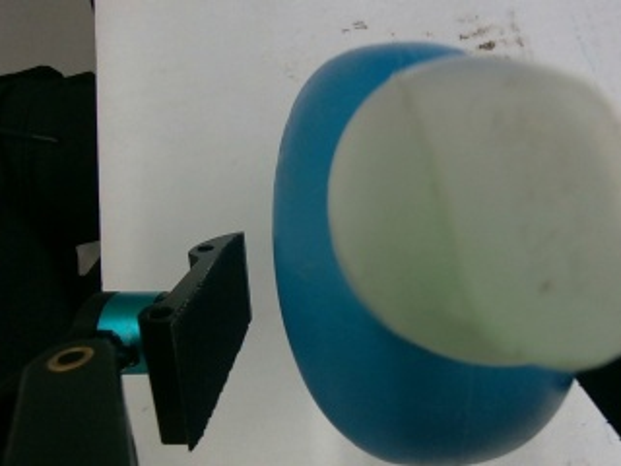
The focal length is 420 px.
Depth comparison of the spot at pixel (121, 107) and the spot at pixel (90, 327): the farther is the spot at pixel (121, 107).
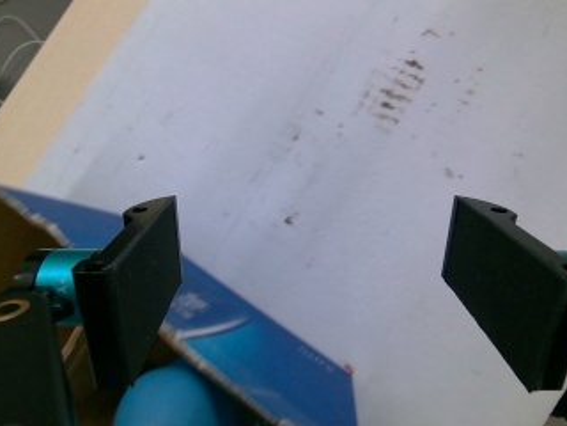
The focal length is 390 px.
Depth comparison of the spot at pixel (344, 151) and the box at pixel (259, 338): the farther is the spot at pixel (344, 151).
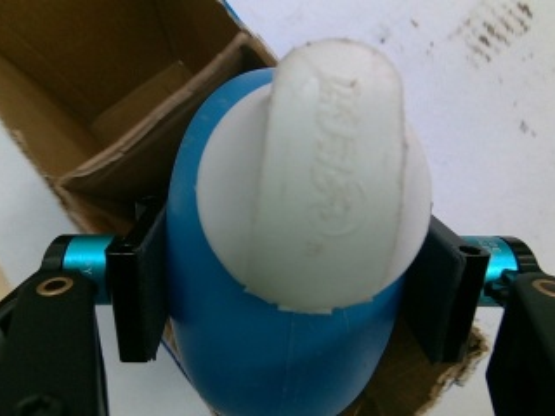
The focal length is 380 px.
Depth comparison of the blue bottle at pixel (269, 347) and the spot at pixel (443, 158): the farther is the spot at pixel (443, 158).
